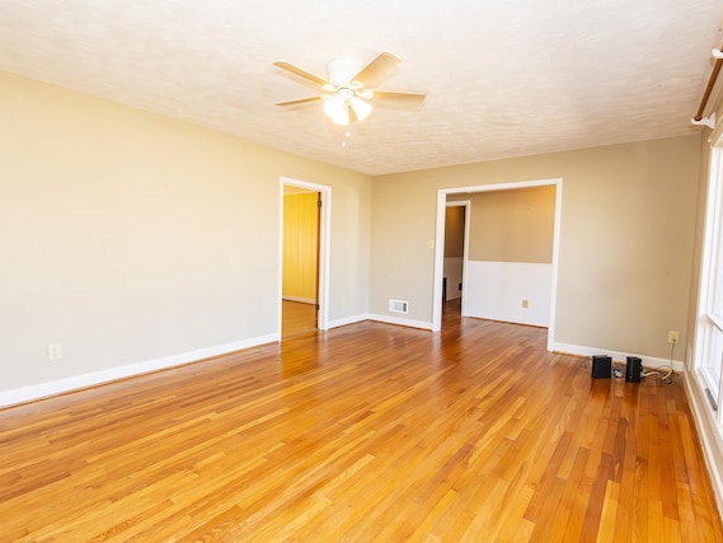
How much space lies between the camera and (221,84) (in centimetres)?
278

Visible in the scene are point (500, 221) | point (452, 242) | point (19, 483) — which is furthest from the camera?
point (452, 242)

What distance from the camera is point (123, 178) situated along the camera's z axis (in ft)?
10.7

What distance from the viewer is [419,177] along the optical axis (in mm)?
5647

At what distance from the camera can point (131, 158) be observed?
10.8 feet

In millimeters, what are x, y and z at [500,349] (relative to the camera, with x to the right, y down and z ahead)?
(1700, 954, 4686)

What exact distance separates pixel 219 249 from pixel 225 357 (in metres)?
1.17

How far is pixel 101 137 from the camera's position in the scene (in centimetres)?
310

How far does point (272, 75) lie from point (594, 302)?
403cm

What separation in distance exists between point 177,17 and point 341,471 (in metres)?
2.58

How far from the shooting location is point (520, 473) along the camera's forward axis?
2093mm

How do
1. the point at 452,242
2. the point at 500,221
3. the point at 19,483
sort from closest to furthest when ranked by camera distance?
the point at 19,483, the point at 500,221, the point at 452,242

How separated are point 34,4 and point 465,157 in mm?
4147

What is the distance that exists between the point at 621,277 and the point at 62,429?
515cm

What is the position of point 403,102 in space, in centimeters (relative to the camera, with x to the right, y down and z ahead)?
(33, -134, 301)

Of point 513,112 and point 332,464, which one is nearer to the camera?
point 332,464

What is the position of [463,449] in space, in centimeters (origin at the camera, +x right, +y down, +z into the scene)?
(62, 109, 233)

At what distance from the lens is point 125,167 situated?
3261 mm

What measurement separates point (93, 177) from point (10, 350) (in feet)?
4.74

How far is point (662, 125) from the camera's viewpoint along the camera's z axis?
3497 millimetres

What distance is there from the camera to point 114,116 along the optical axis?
10.4ft

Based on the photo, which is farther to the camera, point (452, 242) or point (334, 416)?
point (452, 242)

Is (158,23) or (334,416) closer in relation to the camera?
(158,23)
